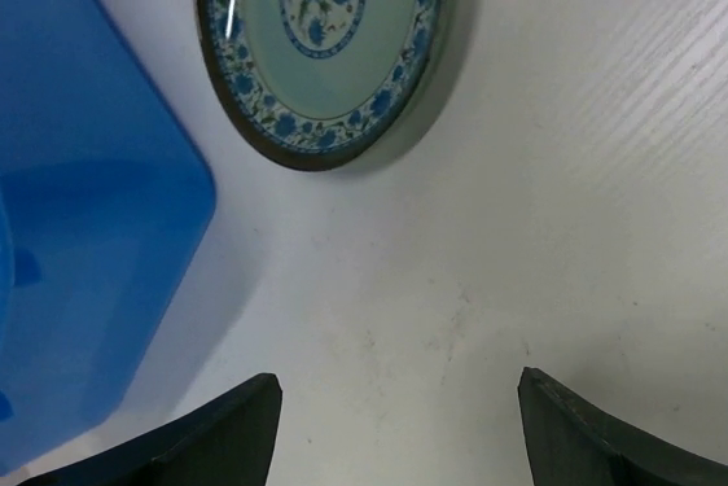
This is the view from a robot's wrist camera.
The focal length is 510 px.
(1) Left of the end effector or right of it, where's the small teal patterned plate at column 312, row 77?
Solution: It's left for the small teal patterned plate at column 312, row 77.
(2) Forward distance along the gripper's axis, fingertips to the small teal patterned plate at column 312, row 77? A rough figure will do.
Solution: That'd be 0.16 metres.
